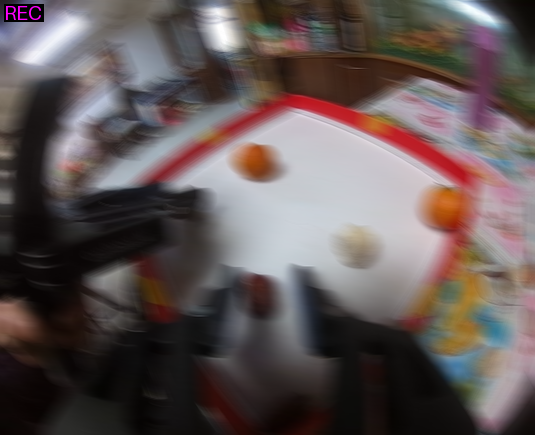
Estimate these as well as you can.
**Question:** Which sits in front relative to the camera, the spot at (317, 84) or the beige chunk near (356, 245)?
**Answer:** the beige chunk near (356, 245)

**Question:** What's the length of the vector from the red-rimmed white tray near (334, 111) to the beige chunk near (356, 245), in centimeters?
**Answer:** 19 cm

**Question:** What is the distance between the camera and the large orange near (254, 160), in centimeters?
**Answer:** 17 cm

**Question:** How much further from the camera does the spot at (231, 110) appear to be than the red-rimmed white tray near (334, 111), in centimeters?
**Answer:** 253 cm

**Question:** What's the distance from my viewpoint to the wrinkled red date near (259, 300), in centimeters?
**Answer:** 11 cm

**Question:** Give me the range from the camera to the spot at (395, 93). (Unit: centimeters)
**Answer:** 29 cm

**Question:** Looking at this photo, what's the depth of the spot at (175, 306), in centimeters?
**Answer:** 13 cm

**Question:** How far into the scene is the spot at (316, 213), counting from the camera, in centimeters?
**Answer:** 16 cm

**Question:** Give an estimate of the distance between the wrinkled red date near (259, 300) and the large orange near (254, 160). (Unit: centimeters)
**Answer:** 11 cm

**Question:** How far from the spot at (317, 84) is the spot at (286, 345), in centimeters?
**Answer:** 164 cm

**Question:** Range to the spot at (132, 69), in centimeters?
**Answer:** 286 cm

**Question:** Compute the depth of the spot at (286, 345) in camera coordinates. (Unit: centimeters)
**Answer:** 11 cm

